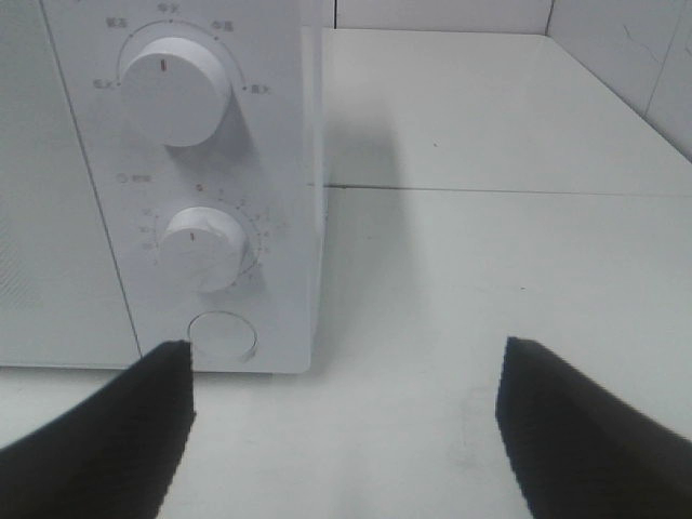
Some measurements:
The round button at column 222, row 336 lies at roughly 28.9cm from the camera.
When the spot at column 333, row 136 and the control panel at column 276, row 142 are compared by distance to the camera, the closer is the control panel at column 276, row 142.
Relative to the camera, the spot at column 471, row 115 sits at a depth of 67.2cm.
